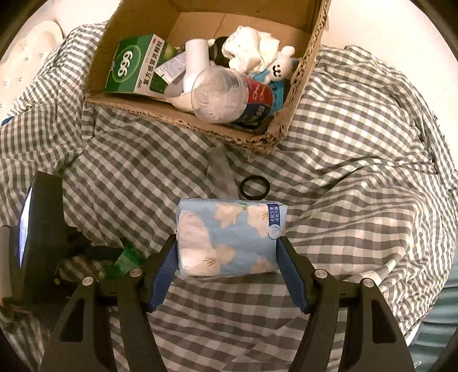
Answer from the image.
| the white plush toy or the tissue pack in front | The tissue pack |
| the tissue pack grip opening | 65 millimeters |
